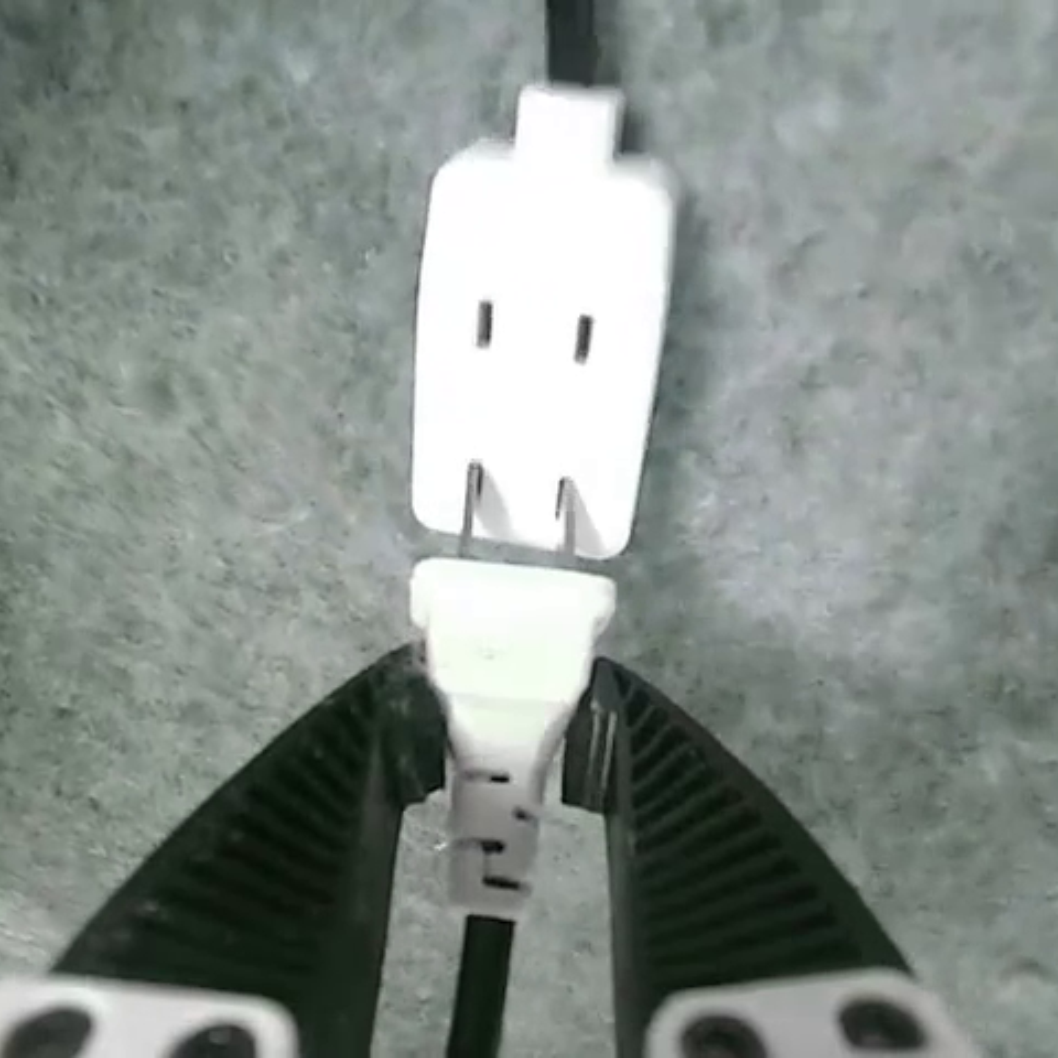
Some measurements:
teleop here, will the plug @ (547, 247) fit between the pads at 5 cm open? Yep.
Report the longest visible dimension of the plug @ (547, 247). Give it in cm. Around 5.5 cm.
